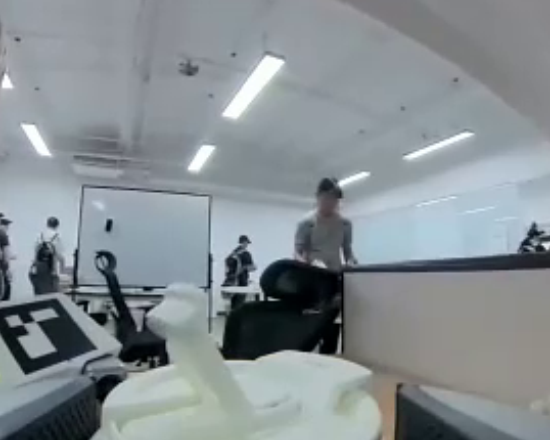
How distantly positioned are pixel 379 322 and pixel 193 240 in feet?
7.496

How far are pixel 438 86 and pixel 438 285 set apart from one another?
500.7cm

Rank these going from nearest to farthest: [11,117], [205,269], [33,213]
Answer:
[205,269], [11,117], [33,213]

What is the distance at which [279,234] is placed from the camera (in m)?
6.770

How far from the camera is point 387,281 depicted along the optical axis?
0.759m

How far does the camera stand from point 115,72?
3.579 meters

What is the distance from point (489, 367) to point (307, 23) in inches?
148.89

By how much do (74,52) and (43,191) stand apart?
299.5cm

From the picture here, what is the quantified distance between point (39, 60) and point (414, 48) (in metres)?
4.756

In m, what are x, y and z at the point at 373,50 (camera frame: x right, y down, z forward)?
(1.293, -2.207, 3.741)

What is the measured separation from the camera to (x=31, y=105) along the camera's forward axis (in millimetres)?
3859

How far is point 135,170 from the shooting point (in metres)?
5.786

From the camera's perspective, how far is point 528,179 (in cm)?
423.6

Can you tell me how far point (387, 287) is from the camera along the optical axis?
2.485 ft

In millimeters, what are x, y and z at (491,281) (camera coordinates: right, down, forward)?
(404, 107, 511)

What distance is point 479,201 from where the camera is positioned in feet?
15.997

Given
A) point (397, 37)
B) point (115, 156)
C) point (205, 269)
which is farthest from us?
point (115, 156)

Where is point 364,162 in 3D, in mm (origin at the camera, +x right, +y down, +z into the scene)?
(1956, -1251, 6636)

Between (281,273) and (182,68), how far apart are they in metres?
3.785

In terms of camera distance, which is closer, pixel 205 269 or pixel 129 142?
pixel 205 269

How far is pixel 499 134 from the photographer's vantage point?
4.720 metres

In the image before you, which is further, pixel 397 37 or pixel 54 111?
pixel 54 111

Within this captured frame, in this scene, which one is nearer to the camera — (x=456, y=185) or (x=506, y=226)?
(x=506, y=226)
